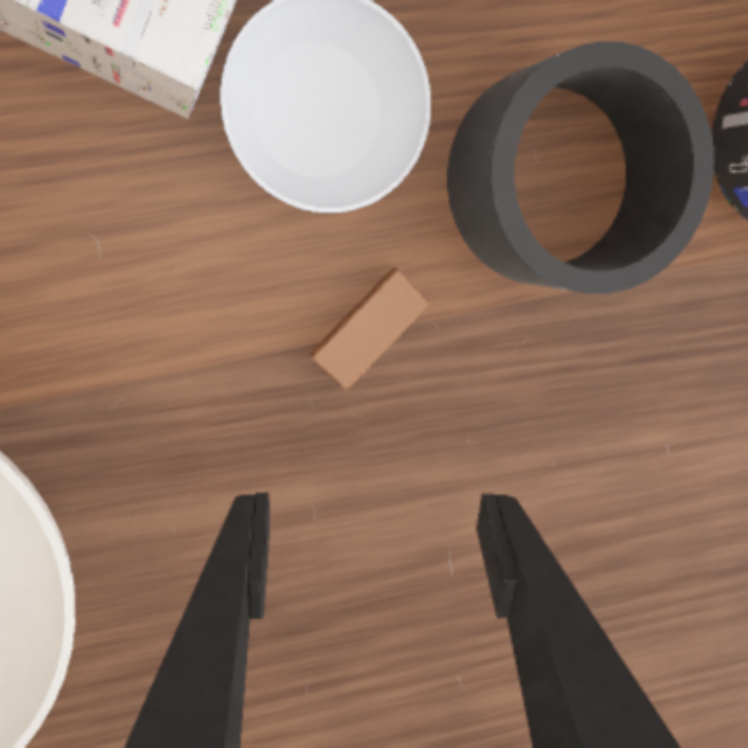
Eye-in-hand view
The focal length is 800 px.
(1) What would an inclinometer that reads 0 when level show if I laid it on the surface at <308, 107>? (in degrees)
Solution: 0 degrees.
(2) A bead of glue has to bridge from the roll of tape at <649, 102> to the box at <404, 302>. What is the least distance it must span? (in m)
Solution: 0.030 meters.
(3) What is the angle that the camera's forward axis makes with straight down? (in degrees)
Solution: 18 degrees.
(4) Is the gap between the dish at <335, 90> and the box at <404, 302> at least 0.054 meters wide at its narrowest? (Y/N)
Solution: N.
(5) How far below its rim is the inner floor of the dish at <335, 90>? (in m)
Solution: 0.023 meters.
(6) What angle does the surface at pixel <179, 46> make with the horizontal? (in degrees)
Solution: 0 degrees.
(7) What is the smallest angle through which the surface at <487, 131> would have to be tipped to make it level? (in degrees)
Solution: 90 degrees.
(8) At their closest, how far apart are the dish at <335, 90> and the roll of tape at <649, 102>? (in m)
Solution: 0.019 meters.
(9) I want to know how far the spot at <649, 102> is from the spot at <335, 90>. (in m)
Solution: 0.126 meters.
